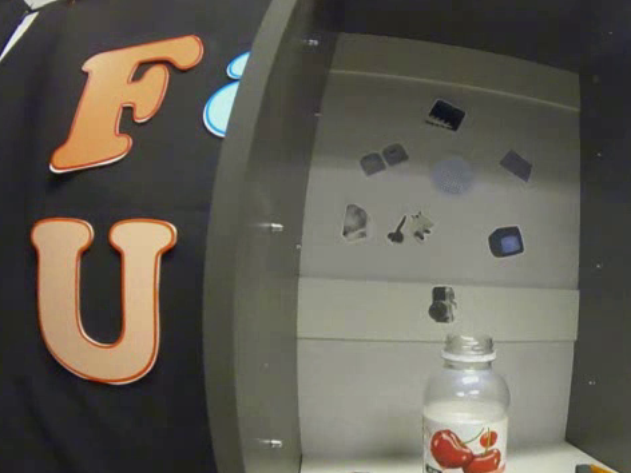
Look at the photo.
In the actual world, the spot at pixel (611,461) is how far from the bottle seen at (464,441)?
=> ~25.9 cm
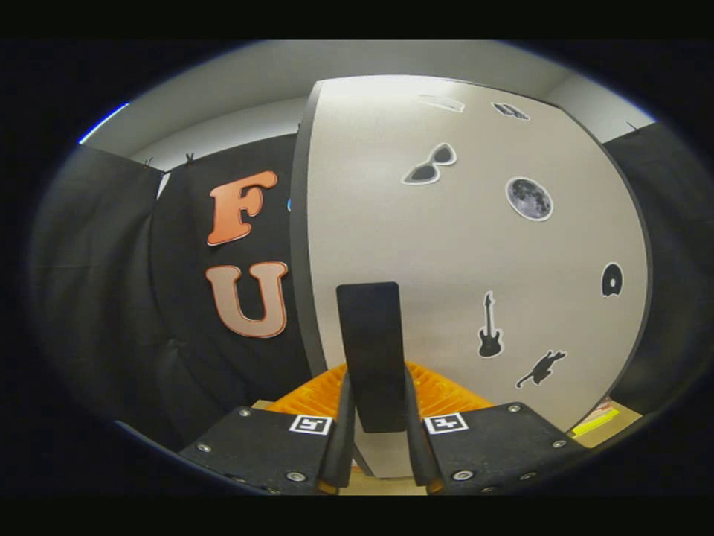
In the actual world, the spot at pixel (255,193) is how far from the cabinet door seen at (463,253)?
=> ~81.5 cm
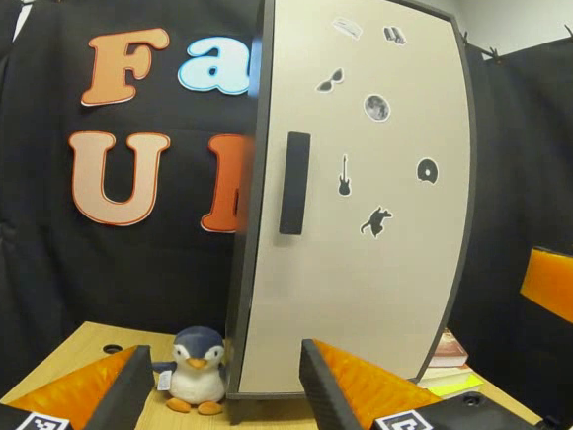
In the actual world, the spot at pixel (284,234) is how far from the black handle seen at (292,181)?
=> ~8.7 cm
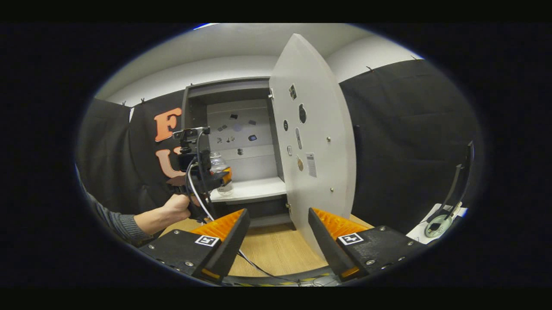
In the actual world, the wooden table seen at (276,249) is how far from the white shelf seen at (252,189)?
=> ~38.9 cm
